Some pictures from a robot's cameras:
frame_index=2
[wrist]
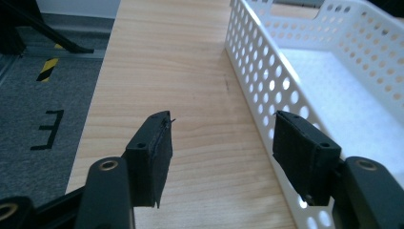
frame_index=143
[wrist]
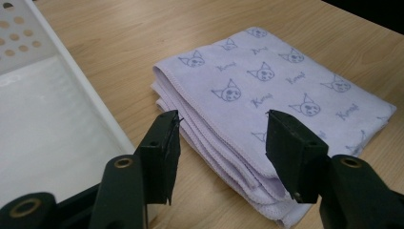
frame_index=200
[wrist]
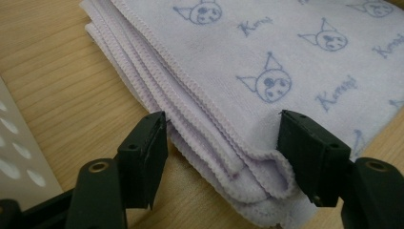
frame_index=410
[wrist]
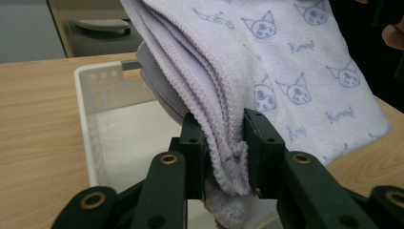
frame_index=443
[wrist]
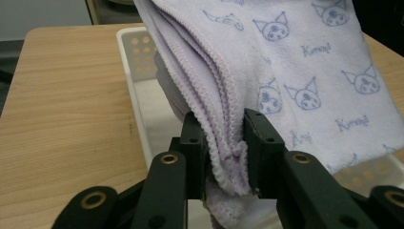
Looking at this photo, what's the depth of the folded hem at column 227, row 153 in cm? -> 8.8
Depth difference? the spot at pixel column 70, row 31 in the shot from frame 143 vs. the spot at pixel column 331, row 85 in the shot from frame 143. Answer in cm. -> 10.1
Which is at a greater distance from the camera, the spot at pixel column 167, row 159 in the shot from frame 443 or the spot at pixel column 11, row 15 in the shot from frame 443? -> spot at pixel column 11, row 15 in the shot from frame 443
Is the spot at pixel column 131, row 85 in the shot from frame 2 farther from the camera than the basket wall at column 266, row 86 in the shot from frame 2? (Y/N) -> Y
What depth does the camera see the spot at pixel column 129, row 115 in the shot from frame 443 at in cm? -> 28.5
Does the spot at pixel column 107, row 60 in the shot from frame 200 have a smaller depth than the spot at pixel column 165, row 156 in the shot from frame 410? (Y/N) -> N
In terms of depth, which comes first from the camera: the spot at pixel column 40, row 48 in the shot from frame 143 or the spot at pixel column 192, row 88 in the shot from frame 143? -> spot at pixel column 192, row 88 in the shot from frame 143
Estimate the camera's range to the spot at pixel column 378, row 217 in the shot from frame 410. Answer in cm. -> 5.5
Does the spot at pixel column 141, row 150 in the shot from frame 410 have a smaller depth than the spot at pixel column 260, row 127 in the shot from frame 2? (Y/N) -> N
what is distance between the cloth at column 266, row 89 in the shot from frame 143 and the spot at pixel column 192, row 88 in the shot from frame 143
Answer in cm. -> 7.7
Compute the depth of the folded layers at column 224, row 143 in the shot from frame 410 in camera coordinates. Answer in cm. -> 8.9
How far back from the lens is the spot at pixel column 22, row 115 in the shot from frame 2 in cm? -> 79.9
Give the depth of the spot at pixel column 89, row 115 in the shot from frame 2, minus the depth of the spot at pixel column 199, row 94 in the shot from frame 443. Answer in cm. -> 10.8
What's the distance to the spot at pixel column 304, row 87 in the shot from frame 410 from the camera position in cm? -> 15.8
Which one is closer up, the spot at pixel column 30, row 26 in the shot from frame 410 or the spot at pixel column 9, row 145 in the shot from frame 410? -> spot at pixel column 9, row 145 in the shot from frame 410
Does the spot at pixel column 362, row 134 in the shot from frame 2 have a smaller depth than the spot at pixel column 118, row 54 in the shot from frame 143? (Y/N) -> Y
